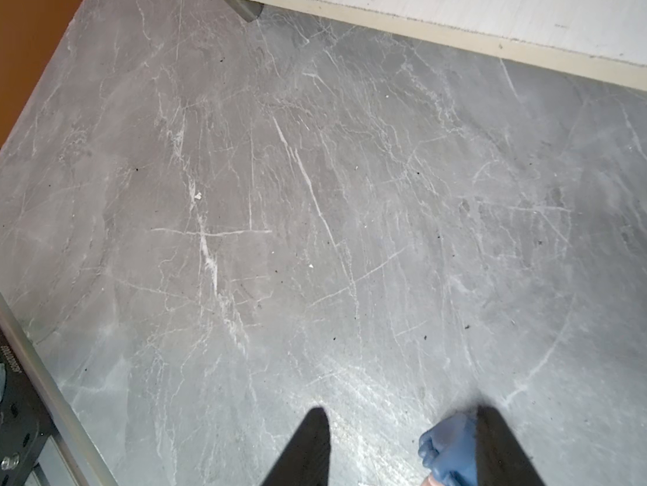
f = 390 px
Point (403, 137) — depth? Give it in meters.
It's roughly 0.255 meters from the lens.

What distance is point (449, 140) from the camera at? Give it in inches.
It's roughly 9.3 inches from the lens.

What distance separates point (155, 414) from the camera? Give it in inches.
13.2 inches.

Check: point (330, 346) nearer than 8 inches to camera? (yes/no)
No.

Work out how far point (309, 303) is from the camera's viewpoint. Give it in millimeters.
Roughly 274 millimeters from the viewpoint.

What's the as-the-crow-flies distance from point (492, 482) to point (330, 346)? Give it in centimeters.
My estimate is 18.5 centimeters.

